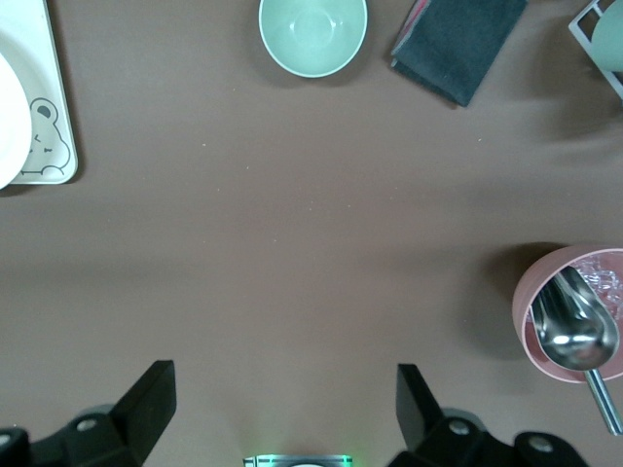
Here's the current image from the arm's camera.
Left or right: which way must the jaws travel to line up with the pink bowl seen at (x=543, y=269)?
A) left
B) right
B
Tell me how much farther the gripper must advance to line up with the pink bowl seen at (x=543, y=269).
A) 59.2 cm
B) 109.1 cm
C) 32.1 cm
C
